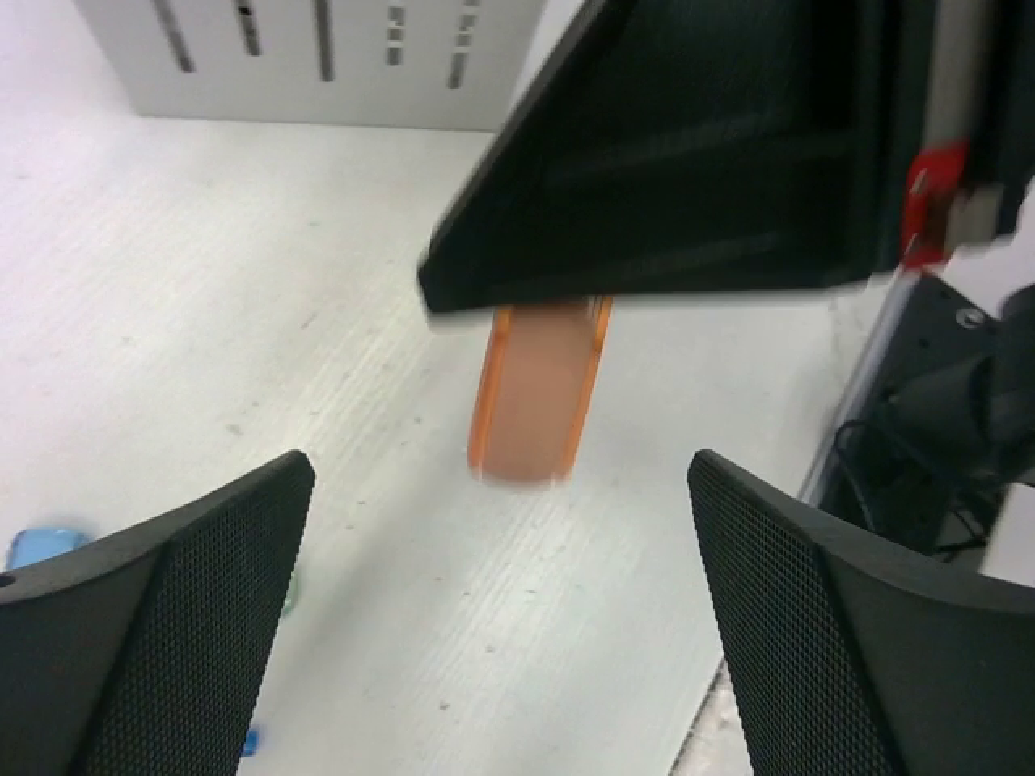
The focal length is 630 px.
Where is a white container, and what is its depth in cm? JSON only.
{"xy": [382, 63], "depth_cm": 29.6}
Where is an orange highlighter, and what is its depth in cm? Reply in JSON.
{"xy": [544, 351], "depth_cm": 14.1}
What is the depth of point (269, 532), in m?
0.13
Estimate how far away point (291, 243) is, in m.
0.32
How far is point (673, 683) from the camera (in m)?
0.32
